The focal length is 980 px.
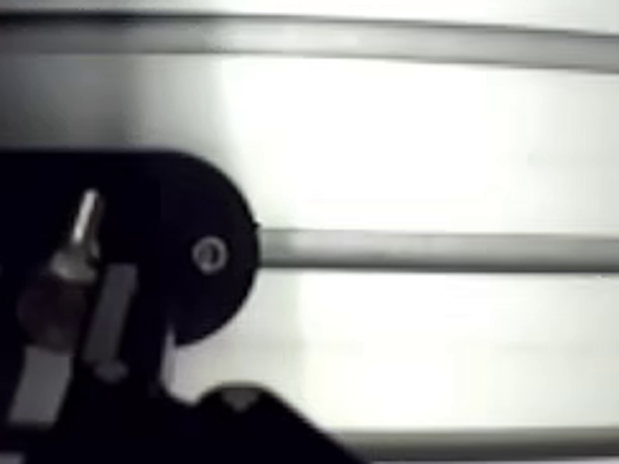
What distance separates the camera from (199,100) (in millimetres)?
223

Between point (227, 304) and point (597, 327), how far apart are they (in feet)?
0.31

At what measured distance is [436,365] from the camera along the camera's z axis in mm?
239

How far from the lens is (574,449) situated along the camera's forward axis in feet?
0.82

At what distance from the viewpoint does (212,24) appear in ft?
0.74

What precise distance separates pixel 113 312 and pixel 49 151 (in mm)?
73

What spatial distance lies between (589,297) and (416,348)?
0.151ft

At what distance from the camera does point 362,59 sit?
225mm

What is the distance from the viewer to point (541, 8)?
22.5 cm

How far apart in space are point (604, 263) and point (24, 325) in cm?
14.7

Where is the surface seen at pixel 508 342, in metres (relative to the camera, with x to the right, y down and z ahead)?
(0.050, 0.028, 0.239)

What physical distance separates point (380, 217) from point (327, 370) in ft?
0.13

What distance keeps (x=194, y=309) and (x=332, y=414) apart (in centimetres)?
4.6

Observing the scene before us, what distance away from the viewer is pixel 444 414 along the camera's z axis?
241mm

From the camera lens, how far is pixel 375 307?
235mm

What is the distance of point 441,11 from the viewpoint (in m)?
0.22

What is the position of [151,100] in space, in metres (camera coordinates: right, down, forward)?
(-0.036, -0.030, 0.222)

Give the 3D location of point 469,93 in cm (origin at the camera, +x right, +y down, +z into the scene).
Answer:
(3.8, -3.3, 22.8)
